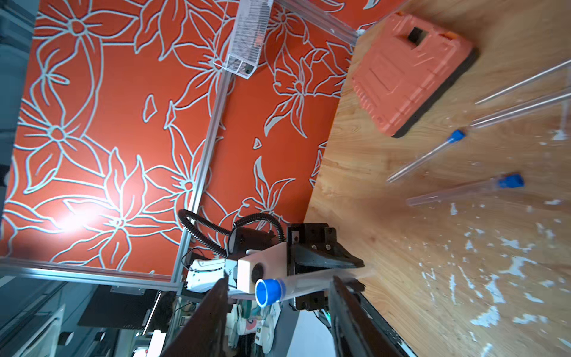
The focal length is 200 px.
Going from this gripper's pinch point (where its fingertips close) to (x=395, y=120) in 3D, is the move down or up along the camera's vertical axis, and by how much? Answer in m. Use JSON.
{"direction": "up", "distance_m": 0.157}

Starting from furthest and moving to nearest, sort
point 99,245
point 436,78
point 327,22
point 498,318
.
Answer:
point 327,22 → point 99,245 → point 436,78 → point 498,318

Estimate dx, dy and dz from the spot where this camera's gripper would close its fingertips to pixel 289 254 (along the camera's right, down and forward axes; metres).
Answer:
(0.013, 0.047, 0.167)

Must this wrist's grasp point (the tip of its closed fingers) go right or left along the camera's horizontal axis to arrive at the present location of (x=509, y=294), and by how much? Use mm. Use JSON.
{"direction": "right", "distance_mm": 285}

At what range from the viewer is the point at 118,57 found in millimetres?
612

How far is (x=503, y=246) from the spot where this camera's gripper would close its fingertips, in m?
0.34

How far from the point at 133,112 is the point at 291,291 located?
28.47 inches

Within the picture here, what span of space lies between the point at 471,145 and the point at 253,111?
608 mm

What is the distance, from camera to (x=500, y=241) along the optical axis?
267 mm

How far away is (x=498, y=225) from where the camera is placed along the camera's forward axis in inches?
10.74

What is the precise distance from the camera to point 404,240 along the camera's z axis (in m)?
0.39

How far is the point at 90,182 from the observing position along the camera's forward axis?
639 mm

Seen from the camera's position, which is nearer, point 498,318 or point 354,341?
point 354,341

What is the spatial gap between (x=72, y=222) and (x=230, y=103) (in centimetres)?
62.9

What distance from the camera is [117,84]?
621 mm

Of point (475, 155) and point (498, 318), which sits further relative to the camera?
point (475, 155)

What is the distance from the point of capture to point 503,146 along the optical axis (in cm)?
28.8

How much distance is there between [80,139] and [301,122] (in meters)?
0.73

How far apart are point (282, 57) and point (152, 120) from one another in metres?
0.50

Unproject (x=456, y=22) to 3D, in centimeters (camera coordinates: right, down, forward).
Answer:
(35.9, -28.6, 40.4)

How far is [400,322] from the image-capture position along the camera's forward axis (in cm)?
36.0

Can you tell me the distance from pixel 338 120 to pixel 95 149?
81.8 cm

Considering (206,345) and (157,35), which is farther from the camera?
(157,35)

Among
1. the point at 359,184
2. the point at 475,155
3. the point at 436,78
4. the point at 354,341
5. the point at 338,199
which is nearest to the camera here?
the point at 354,341

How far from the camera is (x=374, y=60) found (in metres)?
0.53

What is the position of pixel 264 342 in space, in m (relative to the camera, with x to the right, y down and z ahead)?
(-0.058, 0.625, 0.795)

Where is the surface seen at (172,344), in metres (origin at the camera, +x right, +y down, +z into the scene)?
(-0.032, 0.048, 0.061)
